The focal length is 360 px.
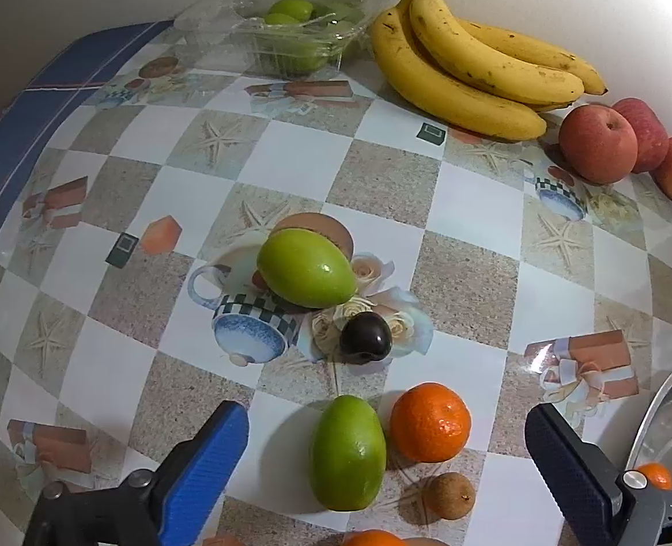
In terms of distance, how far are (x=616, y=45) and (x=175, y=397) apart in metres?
0.49

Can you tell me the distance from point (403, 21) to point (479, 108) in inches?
4.00

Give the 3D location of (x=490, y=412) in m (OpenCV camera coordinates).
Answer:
(0.085, 0.078, 0.173)

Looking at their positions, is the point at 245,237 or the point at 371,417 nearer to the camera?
the point at 371,417

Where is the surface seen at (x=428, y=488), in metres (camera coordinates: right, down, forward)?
(0.043, 0.107, 0.147)

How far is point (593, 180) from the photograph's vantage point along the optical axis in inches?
9.39

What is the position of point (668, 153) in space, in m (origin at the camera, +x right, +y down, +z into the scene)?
(0.337, -0.139, 0.230)

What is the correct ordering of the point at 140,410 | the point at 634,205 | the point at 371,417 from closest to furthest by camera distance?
the point at 371,417 → the point at 140,410 → the point at 634,205

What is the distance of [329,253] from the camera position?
0.588ft

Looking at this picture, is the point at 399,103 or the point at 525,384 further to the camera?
the point at 399,103

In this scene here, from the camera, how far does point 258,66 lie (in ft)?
0.98

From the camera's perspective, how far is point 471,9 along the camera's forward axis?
0.884ft

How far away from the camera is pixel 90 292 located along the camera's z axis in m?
0.20

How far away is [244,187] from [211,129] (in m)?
0.07

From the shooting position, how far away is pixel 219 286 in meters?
0.20

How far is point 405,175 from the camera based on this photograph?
23.5 centimetres

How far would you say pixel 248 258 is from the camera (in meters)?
0.21

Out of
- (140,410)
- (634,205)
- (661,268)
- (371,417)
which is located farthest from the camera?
(634,205)

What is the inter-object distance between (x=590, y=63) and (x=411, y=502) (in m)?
0.43

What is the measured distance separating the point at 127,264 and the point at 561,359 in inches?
11.41

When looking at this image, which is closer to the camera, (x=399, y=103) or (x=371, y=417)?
(x=371, y=417)

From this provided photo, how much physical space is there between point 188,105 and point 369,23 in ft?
0.56

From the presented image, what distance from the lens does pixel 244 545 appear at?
0.469 feet
